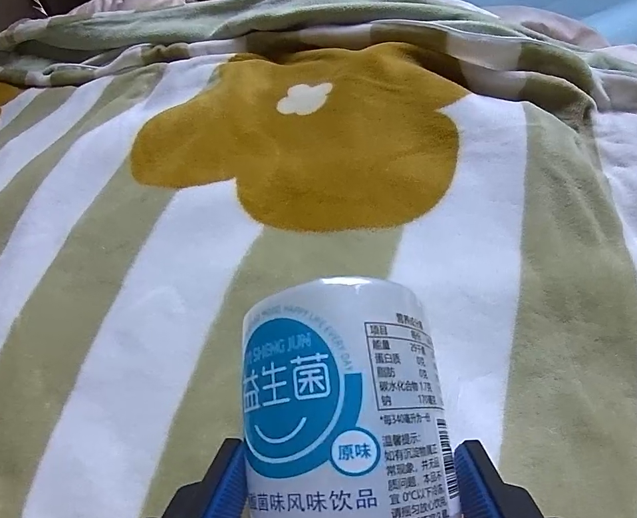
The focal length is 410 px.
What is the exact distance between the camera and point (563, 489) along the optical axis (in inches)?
4.85

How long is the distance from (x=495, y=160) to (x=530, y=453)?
17.6 cm

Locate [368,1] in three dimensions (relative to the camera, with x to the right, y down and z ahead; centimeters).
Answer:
(4.2, -26.2, 35.0)

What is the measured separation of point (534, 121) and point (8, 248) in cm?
39.2

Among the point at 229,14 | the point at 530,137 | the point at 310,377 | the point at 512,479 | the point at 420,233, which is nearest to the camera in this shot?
the point at 310,377

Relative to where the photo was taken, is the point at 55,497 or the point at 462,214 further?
the point at 462,214

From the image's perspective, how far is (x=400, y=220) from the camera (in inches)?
8.58

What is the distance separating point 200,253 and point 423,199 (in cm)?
12.6

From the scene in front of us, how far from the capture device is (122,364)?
7.18 inches

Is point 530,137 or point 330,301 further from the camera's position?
point 530,137

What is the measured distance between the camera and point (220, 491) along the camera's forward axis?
0.082 m

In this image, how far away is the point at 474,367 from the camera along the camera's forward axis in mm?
164

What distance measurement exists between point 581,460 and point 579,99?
28.6cm

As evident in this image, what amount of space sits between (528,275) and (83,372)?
0.235 meters

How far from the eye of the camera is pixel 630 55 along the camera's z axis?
13.50 inches

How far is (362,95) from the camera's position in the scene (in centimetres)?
28.6

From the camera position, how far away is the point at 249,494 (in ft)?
0.321

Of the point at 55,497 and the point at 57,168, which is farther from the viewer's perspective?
the point at 57,168

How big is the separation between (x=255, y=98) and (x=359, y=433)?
28.9 cm

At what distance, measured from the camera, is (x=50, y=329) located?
0.201 m

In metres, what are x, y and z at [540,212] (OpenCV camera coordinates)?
(0.126, -0.032, 0.212)

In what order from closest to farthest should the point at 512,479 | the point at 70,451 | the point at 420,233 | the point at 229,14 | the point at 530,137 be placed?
1. the point at 512,479
2. the point at 70,451
3. the point at 420,233
4. the point at 530,137
5. the point at 229,14

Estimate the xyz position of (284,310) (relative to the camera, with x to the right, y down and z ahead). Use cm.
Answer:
(-0.9, 1.4, 10.8)
